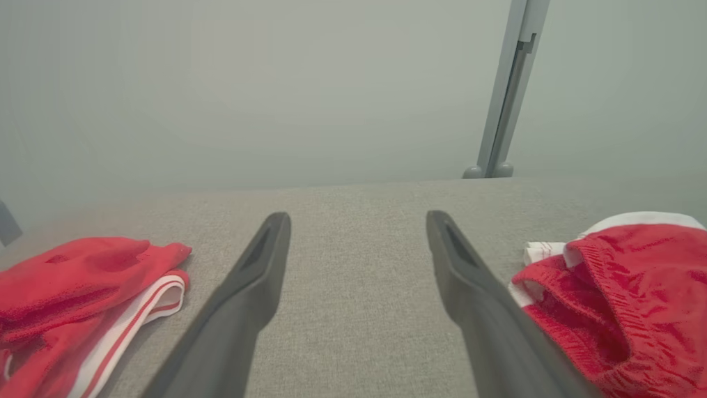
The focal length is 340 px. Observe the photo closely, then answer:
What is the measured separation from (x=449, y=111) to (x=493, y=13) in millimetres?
180

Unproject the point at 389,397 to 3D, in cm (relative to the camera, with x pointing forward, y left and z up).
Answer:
(19.0, -2.0, -11.1)

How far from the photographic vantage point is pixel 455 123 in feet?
2.201

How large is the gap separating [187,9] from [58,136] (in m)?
0.319

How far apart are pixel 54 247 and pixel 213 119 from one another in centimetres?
36.3

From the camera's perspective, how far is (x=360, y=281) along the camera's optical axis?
0.265m

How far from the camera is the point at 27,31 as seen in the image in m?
0.500

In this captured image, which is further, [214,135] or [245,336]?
[214,135]

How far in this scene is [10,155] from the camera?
593mm

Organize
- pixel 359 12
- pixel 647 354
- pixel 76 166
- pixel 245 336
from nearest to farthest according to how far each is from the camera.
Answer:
pixel 245 336, pixel 647 354, pixel 359 12, pixel 76 166

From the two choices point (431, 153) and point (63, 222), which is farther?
point (431, 153)

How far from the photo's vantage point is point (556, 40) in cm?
60.9

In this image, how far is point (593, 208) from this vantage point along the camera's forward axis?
14.00 inches

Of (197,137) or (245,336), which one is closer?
(245,336)

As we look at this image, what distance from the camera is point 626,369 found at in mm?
158

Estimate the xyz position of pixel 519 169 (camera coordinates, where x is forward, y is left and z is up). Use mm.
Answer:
(761, -377, 66)

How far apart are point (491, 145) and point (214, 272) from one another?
618mm

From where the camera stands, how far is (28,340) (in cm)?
18.7

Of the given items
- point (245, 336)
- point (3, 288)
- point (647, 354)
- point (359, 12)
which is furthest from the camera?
point (359, 12)

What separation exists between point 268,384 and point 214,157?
0.526m

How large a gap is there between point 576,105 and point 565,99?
0.032 metres

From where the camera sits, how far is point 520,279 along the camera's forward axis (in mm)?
228

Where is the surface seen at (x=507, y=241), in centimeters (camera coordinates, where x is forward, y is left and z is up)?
(30.4, -13.9, -3.8)
